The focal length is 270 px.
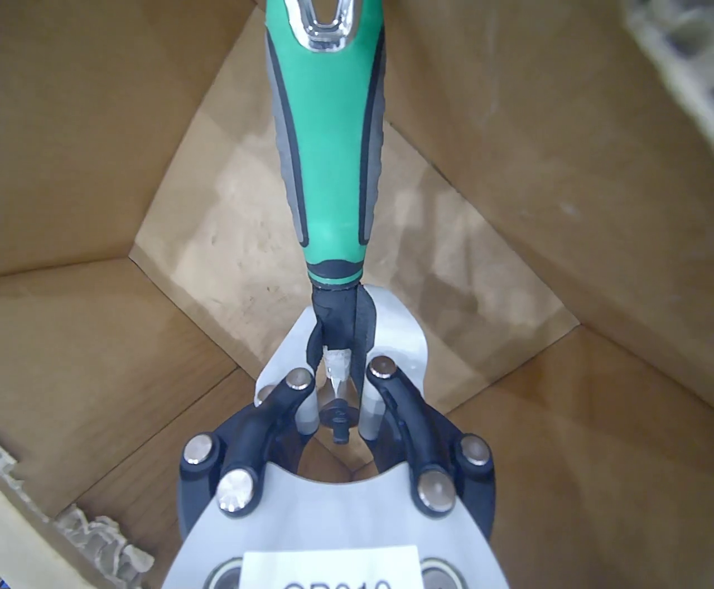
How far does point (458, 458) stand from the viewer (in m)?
0.066

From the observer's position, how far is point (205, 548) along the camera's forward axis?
2.03 inches

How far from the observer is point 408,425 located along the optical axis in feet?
0.221

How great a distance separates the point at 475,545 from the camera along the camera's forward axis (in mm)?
51

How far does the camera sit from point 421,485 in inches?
2.24

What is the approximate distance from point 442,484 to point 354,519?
0.79 inches

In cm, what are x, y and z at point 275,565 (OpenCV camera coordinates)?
(-1.3, 5.0, 4.6)

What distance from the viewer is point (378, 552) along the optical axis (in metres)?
0.049

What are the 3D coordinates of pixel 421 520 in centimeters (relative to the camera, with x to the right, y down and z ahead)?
(1.6, 4.8, 5.4)

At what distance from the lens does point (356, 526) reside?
0.173 feet

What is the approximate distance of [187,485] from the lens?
65mm

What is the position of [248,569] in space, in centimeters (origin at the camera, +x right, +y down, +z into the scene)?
(-1.8, 5.1, 4.6)

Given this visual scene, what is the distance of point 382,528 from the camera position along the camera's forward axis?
0.053m
